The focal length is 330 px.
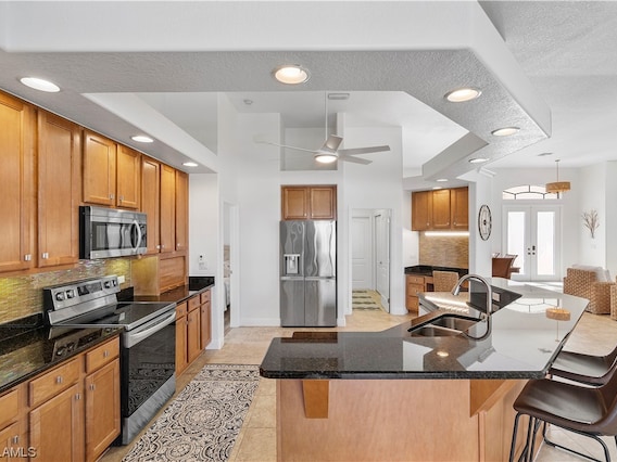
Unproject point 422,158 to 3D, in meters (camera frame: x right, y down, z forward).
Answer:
(2.77, -1.76, 8.07)

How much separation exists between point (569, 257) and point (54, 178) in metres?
10.5

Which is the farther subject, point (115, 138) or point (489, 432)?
point (115, 138)

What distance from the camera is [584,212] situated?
8.14m

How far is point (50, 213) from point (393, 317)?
5.25 metres

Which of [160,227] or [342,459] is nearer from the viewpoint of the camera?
[342,459]

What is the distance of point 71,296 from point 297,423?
1.96 metres

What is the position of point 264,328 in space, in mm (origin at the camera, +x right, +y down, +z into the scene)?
(-691, 1534, 5262)

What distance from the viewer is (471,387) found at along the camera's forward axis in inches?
63.5

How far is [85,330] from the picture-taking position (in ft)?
7.45

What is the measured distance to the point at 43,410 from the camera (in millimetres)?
1684

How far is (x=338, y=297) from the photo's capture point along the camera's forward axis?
17.3 feet

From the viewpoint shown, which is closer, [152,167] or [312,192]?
[152,167]

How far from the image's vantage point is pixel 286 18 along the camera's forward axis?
1377 millimetres

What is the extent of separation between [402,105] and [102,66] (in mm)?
4035

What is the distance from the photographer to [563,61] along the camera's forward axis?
264 cm

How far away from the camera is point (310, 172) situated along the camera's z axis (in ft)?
17.4

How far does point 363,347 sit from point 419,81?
4.55ft

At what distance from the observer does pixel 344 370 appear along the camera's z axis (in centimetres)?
142

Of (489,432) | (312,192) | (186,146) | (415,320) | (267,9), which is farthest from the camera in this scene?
(312,192)

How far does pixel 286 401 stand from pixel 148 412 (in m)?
1.62

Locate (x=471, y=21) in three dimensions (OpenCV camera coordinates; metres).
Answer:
(0.69, -0.88, 1.39)

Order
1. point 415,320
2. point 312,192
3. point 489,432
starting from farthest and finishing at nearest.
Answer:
point 312,192 > point 415,320 > point 489,432
